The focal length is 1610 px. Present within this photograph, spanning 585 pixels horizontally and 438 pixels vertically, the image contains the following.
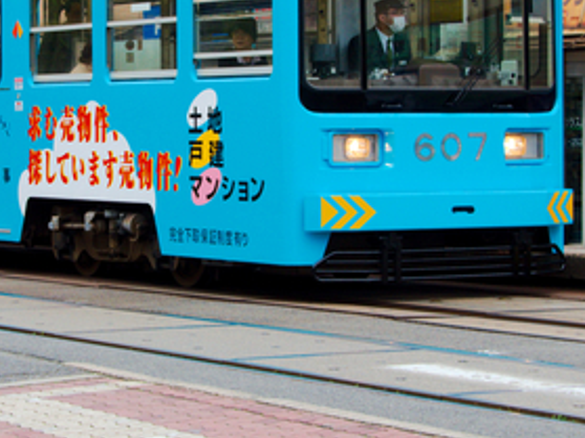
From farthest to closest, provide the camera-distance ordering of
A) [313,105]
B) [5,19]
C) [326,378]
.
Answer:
[5,19], [313,105], [326,378]

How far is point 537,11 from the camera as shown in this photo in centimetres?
1312

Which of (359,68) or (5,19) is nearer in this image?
(359,68)

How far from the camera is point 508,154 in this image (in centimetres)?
1305

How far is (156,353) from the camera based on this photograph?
997 cm

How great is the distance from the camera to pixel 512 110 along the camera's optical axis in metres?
13.0

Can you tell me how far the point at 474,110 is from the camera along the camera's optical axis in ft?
42.0

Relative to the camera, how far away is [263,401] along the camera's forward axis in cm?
819

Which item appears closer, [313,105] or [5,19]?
[313,105]

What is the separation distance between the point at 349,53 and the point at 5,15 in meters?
4.14

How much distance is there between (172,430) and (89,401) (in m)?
0.87

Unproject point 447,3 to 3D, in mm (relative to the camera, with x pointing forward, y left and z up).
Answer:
(12658, -1217, 1696)

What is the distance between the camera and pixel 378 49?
12.3 meters

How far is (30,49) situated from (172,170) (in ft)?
7.52

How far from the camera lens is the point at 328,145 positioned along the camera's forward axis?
1221cm

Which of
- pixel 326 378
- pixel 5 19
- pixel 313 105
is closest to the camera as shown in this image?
pixel 326 378

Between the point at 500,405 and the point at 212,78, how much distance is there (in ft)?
17.3

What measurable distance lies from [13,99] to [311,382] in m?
6.73

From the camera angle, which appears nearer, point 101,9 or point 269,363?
point 269,363

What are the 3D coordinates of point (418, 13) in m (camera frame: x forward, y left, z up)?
(12.51, -0.98, 1.60)

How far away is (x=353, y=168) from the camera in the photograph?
40.4 ft

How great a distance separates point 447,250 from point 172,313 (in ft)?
7.31

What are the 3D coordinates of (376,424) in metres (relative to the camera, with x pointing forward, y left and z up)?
(7.61, -0.39, -0.96)
